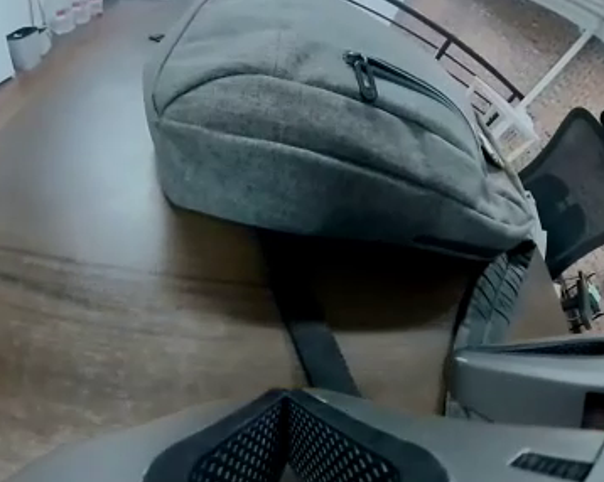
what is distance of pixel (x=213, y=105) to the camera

Maybe 0.118 m.

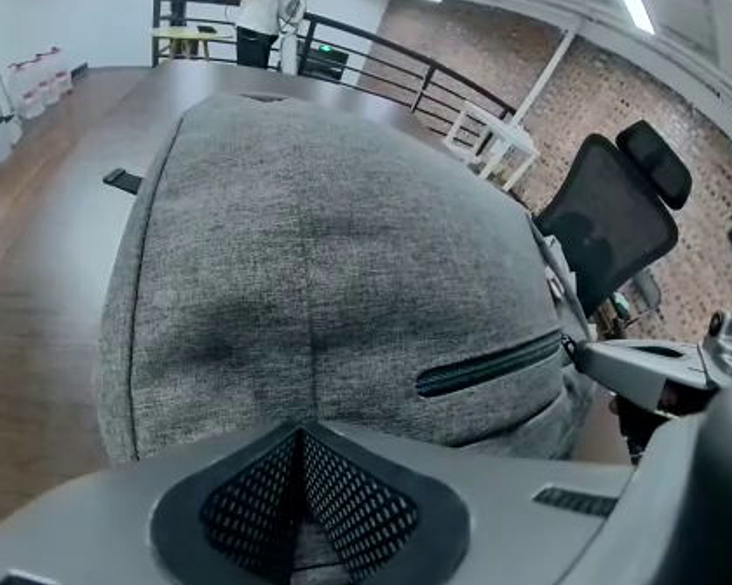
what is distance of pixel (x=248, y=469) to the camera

Maybe 0.064 m.

